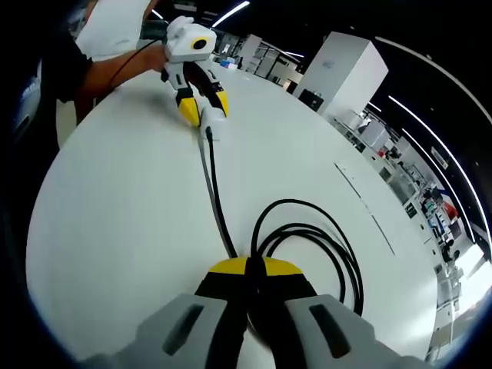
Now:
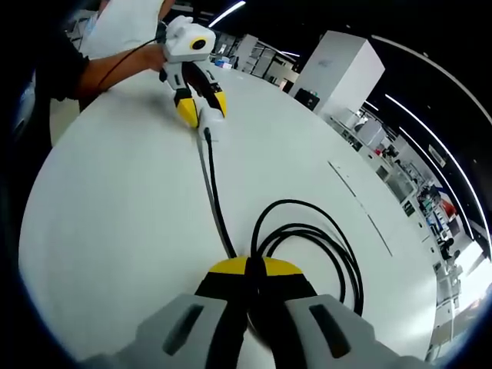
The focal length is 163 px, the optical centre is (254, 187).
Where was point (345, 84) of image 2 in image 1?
[349, 85]
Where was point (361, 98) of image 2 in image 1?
[365, 99]
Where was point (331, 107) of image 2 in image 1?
[335, 108]
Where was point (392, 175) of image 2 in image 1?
[395, 177]
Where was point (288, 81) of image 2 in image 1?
[292, 82]
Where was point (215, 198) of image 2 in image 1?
moved
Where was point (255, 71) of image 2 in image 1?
[259, 72]
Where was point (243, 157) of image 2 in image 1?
[257, 159]
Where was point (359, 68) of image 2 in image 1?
[363, 69]
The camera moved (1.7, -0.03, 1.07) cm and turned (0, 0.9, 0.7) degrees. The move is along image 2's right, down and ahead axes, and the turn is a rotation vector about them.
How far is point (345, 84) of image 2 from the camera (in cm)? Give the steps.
Match in image 1: (349, 85)
Lens distortion: too large to triangulate
Estimated depth ≈ 215.1 cm
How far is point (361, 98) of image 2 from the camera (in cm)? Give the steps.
Match in image 1: (365, 99)
Lens distortion: too large to triangulate
Estimated depth ≈ 246.3 cm
